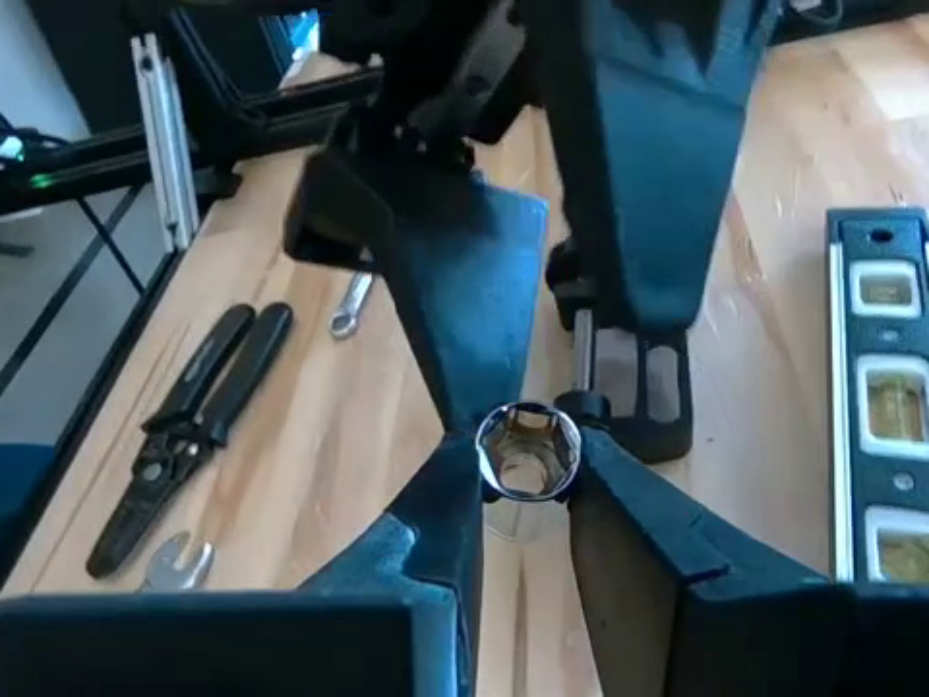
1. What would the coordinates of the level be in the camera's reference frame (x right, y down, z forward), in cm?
(15.3, 1.7, 22.4)
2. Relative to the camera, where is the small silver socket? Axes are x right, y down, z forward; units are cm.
(0.7, 1.6, 9.9)
